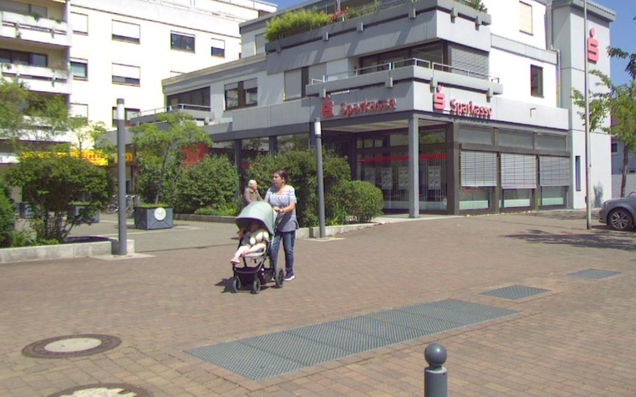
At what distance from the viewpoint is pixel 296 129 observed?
24.5m

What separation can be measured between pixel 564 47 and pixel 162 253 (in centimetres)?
2228

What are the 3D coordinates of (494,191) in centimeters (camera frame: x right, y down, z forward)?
(676, -28, 2363)

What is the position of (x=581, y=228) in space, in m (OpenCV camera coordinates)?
(7.23, 0.79, 16.84)

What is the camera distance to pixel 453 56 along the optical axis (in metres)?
22.7

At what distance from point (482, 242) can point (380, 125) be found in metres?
10.3

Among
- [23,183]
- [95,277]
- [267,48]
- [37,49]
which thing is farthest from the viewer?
[37,49]

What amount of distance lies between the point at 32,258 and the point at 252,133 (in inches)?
607

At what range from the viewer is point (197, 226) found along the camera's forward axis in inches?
863

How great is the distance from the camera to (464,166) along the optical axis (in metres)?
22.1

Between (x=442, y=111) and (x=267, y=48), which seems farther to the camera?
(x=267, y=48)

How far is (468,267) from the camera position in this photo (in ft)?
32.9

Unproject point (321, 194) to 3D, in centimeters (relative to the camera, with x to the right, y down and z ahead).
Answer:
(11, -10, 1609)

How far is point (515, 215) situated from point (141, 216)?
12.8 metres

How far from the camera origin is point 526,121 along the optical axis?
82.4 ft

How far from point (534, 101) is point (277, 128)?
1072 cm

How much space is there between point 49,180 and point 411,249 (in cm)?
734

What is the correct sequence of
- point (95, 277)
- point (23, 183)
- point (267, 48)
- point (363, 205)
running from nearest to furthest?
point (95, 277) < point (23, 183) < point (363, 205) < point (267, 48)

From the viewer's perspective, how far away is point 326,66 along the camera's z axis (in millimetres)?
26225

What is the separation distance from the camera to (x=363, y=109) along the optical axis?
71.7 ft

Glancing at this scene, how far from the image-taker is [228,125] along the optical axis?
28205 millimetres

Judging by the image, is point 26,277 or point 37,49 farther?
point 37,49

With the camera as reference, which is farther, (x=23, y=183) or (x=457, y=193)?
(x=457, y=193)
